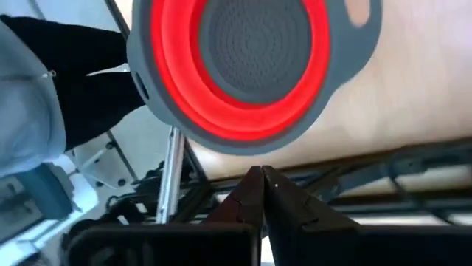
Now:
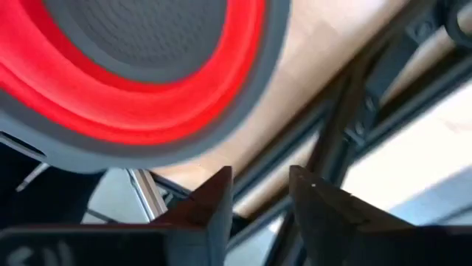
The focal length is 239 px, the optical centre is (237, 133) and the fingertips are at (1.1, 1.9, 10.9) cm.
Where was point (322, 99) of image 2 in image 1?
[315, 168]
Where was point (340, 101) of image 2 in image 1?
[322, 176]
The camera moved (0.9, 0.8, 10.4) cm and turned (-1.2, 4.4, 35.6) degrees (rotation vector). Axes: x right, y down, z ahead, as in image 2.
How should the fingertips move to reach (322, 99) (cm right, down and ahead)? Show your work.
In image 1: (315, 168)
Lens distortion: small
Corrected for the turn = (315, 168) rotated by (1.2, -4.4, -35.6) degrees = (300, 117)
Shift in x = 300 - 322 = -22 px
Pixels from centre = 300 - 237 = 63 px
Depth = (focal length * move right - pixels from centre * move ahead) / shift = (239 * 0.9 - 63 * 10.4) / (-22) = (215.1 - 655.2) / (-22) = -440.1 / (-22) = 20.0 cm
Right of the camera = (x - centre x) * depth / focal length = (322 - 237) * 20.0 / 239 = 7.1 cm
Down from the camera = (y - centre y) * depth / focal length = (99 - 133) * 20.0 / 239 = -2.8 cm
Offset = (right, down, depth) - fingertips = (7.1, -2.8, 20.0) - (1.1, 1.9, 10.9) = (6.0, -4.7, 9.1) cm
Would the fingertips close on that exact spot? no
